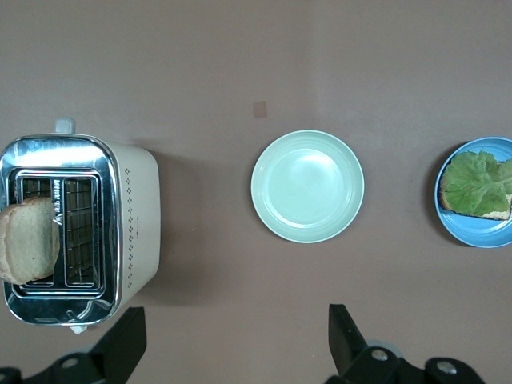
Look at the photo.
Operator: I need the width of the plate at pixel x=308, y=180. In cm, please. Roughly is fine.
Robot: Around 20 cm across.
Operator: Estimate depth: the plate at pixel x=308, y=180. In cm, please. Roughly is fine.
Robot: Around 56 cm.
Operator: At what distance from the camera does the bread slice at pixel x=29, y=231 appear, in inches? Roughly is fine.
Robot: Estimated at 15 in.
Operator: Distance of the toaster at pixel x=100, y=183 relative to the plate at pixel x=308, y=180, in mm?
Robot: roughly 337 mm
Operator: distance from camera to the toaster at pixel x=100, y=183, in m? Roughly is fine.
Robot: It's 0.39 m away.
